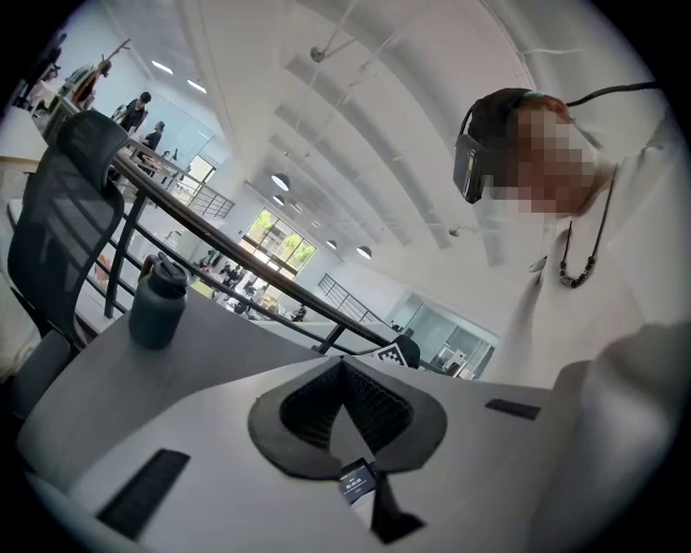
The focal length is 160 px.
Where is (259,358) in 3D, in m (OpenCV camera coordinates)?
(-0.331, 0.318, 0.563)

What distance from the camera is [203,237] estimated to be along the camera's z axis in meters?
0.615

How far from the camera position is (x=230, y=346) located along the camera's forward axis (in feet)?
1.640

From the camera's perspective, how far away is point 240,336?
1.925 ft

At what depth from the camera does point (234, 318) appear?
663mm

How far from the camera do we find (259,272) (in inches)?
30.68

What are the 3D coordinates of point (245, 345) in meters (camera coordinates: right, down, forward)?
(-0.391, 0.270, 0.566)

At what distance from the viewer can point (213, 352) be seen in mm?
417

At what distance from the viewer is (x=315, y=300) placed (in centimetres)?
96.1

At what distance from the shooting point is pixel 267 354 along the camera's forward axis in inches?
24.08

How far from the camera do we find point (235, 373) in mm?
420

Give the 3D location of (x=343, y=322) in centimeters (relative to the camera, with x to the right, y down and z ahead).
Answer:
(-0.2, 30.6, 108.4)
